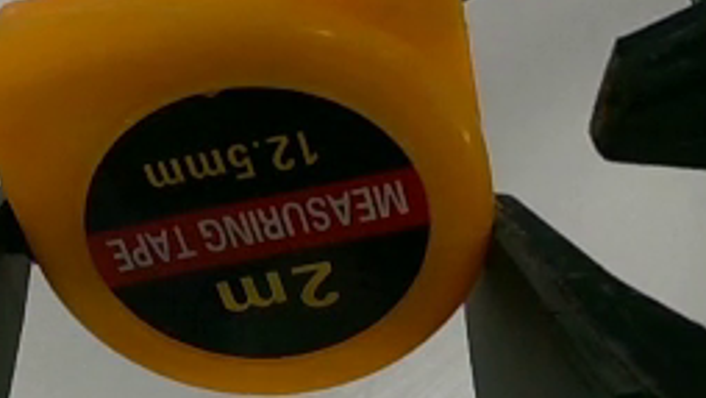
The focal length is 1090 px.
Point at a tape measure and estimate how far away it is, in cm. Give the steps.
Location: (232, 143)
Edge pixels: (13, 208), (483, 137)
Apparent size = sqrt((483 - 13)^2 + (208 - 137)^2) = 475 px
True size: about 5.3 cm
Distance from the camera = focal length * true size / apparent size = 1090 * 5.3 / 475 = 12.2 cm
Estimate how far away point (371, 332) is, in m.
0.13
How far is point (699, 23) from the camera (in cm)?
9.0
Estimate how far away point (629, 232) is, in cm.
39.3
